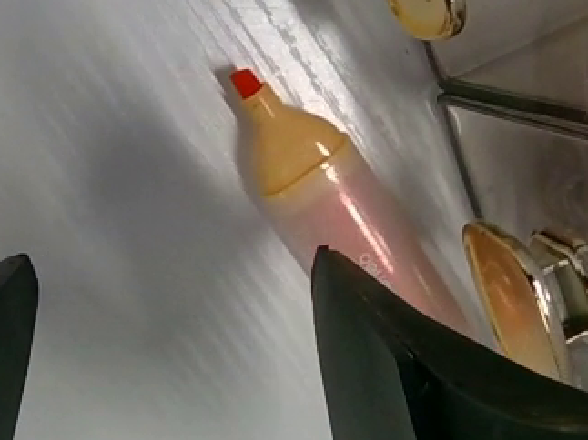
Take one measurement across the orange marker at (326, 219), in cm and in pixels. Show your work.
Physical span ≈ 2.5 cm
Opposite edges: (290, 247), (378, 181)
Span in pixels = √((378 − 290)² + (247 − 181)²) = 110 px
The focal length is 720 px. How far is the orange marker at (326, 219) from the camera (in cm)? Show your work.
Depth = focal length × physical span ÷ span in pixels = 720 × 2.5 ÷ 110 = 16.4 cm
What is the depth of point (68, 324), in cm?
16.7
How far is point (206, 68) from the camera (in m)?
0.158
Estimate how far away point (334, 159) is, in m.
0.163
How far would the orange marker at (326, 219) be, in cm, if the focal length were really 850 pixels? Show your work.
Depth = focal length × physical span ÷ span in pixels = 850 × 2.5 ÷ 110 = 19.3 cm
